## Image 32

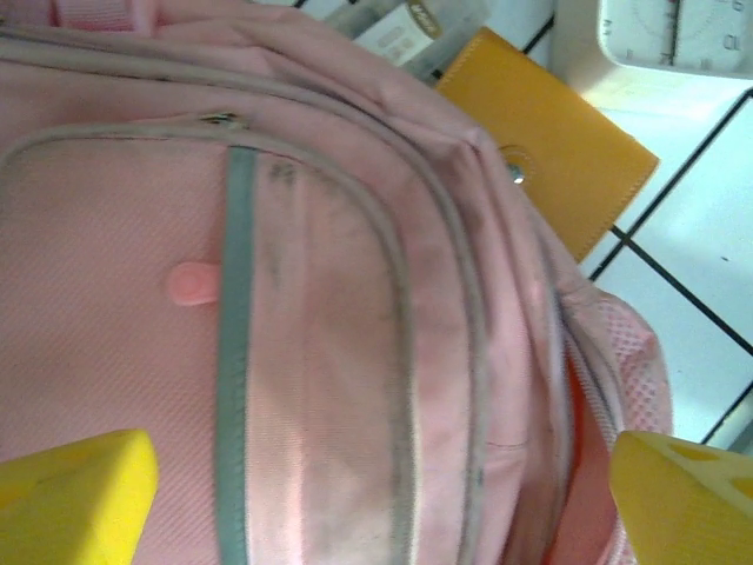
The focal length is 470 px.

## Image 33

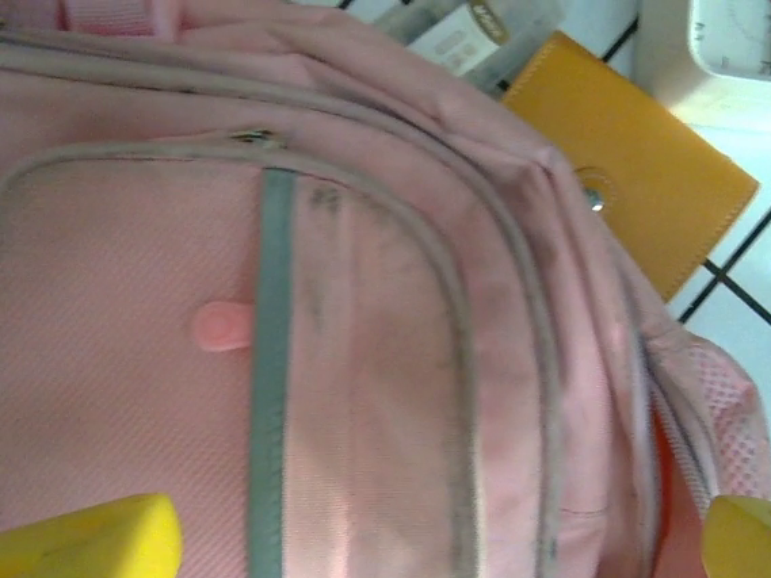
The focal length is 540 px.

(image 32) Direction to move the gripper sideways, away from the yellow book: left.
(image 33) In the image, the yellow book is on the right.
